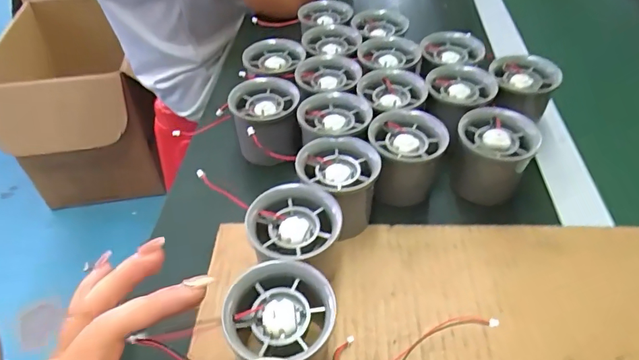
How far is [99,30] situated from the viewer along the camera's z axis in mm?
1357

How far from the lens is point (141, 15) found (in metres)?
0.69

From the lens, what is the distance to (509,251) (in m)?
0.30

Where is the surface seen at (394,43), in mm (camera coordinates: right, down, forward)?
(71, -129, 409)

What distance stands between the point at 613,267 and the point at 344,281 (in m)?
0.17

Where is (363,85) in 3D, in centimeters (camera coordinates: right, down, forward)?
(3.7, -8.0, 36.6)

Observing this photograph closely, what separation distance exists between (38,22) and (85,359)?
1.53 metres

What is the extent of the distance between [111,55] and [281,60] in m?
1.26

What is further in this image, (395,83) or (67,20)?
(67,20)

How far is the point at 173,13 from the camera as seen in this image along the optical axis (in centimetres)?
67.9

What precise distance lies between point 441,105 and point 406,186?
7.3 cm

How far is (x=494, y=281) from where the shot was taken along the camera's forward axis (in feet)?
0.92

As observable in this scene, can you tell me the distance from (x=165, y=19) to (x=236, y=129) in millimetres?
438

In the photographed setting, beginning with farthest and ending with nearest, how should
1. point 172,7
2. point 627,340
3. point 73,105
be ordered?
point 73,105 → point 172,7 → point 627,340

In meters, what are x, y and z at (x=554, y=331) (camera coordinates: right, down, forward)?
(0.140, 0.090, 0.258)

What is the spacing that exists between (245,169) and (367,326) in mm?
179

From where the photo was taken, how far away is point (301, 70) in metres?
0.38

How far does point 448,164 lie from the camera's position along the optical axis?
1.050 ft

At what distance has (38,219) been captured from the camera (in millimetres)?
1368

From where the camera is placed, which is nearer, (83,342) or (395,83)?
(83,342)

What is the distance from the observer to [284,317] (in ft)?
0.73

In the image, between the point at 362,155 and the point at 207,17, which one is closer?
the point at 362,155

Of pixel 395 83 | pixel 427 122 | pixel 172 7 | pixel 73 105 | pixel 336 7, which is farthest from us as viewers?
pixel 73 105
